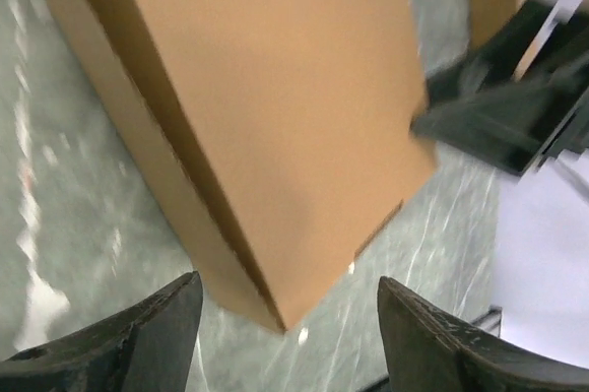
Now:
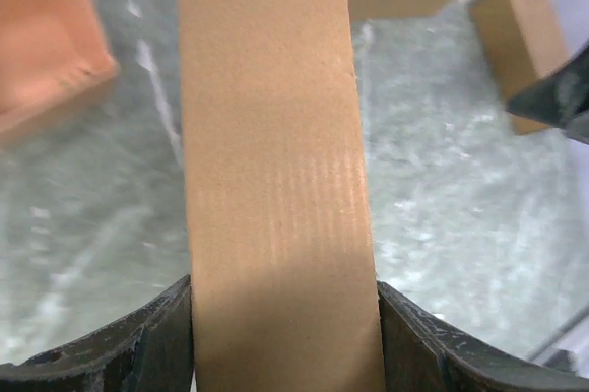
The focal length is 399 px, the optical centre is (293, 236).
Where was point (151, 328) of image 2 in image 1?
on the gripper
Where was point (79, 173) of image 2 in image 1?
out of view
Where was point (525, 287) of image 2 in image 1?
[437, 281]
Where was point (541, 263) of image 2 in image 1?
[455, 262]
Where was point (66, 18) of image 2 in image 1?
out of view
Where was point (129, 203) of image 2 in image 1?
out of view
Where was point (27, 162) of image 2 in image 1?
out of view
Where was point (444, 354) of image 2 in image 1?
on the gripper
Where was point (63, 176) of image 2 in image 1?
out of view
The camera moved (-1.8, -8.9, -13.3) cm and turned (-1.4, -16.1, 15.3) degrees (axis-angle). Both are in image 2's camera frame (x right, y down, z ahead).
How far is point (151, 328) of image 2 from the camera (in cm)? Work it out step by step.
Match in image 1: it moves with the camera, so can't triangulate
Depth: about 9.2 cm
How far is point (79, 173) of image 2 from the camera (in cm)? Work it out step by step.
Match in image 1: out of view, so can't triangulate
Depth: about 26.8 cm
